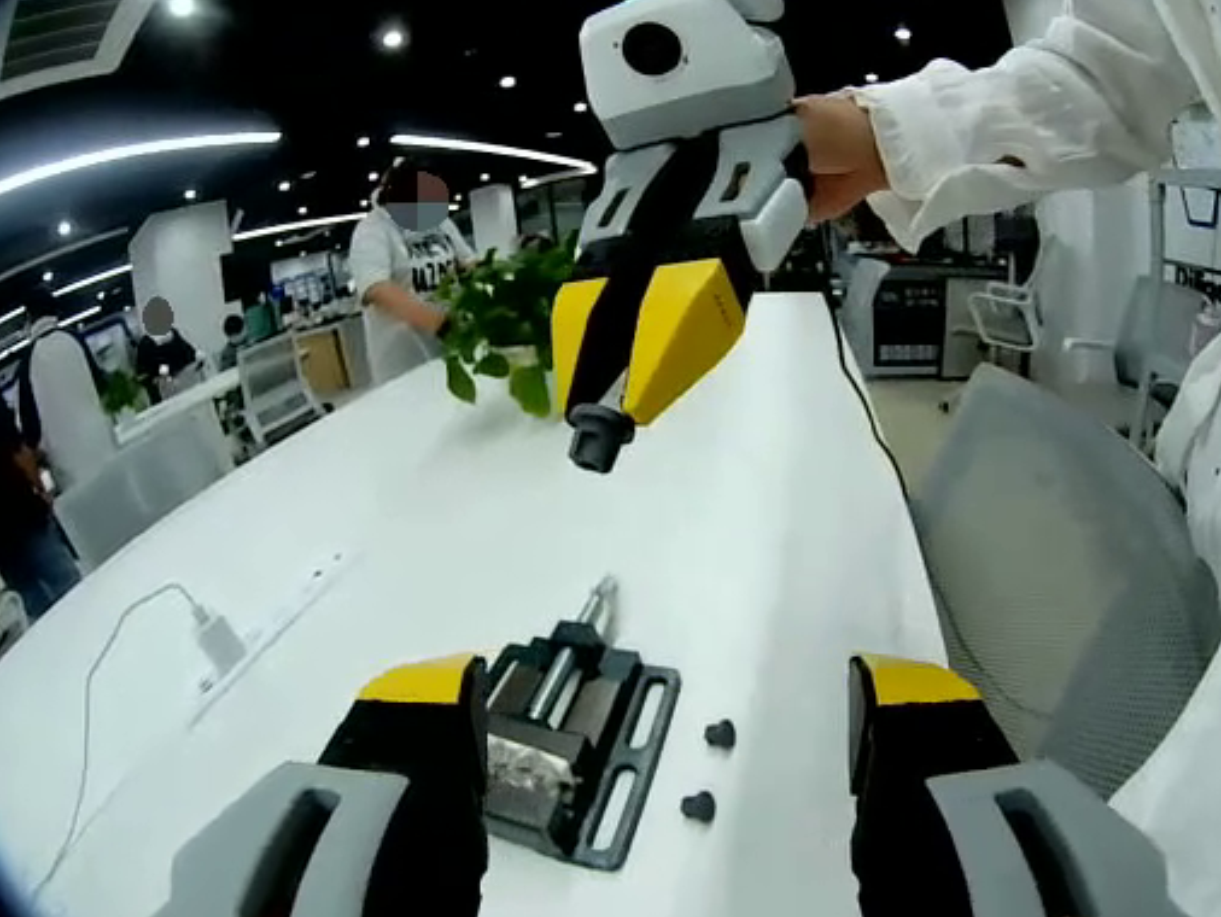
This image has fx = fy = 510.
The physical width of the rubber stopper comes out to 17 millimetres.
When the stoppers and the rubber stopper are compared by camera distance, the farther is the stoppers.
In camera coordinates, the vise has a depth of 265 millimetres.
